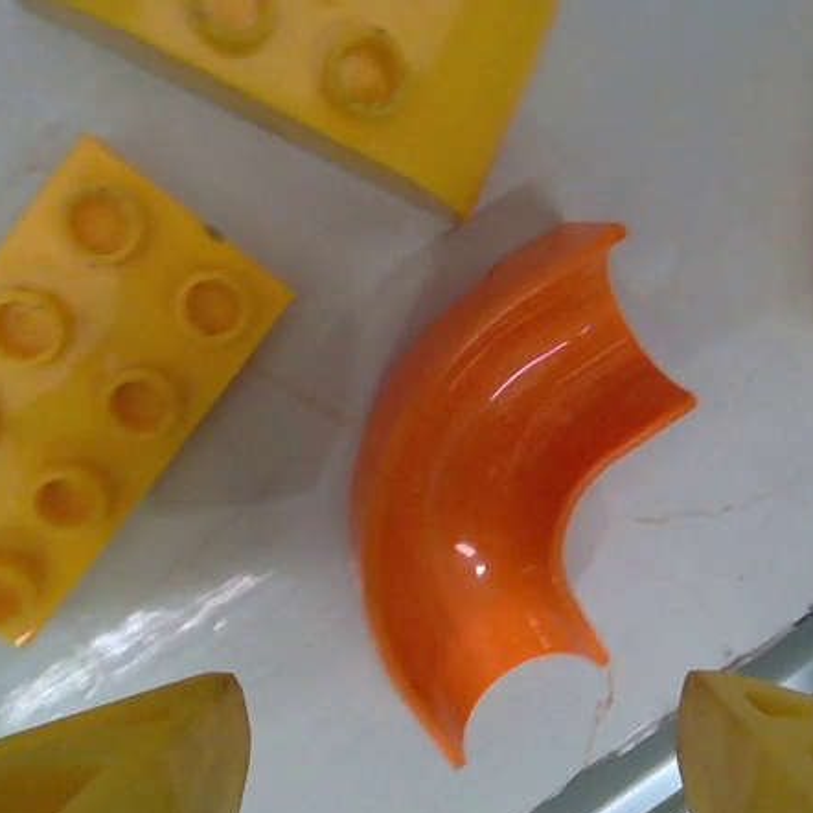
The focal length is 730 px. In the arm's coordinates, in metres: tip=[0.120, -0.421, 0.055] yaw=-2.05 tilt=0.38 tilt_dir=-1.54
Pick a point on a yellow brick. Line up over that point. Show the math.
Yellow brick: at (401, 91)
Where the gripper would land: (416, 630)
Offset right in the picture ≈ -0.001 m
Offset up in the picture ≈ 0.076 m
Picture right, in the arm's axes = (cos(yaw), sin(yaw)) = (cos(-2.05), sin(-2.05)) = (-0.461, -0.887)
Picture up, in the arm's axes = (-sin(yaw), cos(yaw)) = (0.887, -0.461)
Move = offset right · picture right + offset up · picture up = -0.001 · (-0.461, -0.887) + 0.076 · (0.887, -0.461) = (0.068, -0.034) m
Goal = tip + move = (0.120, -0.421) + (0.068, -0.034) = (0.188, -0.455) m
Length of the move = √(0.068² + (-0.034)²) = 0.076 m
Lined up already (within 0.02 m)? 0.076 ≥ 0.02, so no
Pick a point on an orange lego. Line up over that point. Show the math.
Orange lego: at (528, 387)
Where the gripper would land: (416, 630)
Offset right in the picture ≈ 0.020 m
Offset up in the picture ≈ 0.037 m
Picture right, in the arm's axes = (cos(yaw), sin(yaw)) = (cos(-2.05), sin(-2.05)) = (-0.461, -0.887)
Picture up, in the arm's axes = (-sin(yaw), cos(yaw)) = (0.887, -0.461)
Move = offset right · picture right + offset up · picture up = 0.020 · (-0.461, -0.887) + 0.037 · (0.887, -0.461) = (0.024, -0.035) m
Goal = tip + move = (0.120, -0.421) + (0.024, -0.035) = (0.144, -0.456) m
Length of the move = √(0.024² + (-0.035)²) = 0.042 m
Lined up already (within 0.02 m)? 0.042 ≥ 0.02, so no
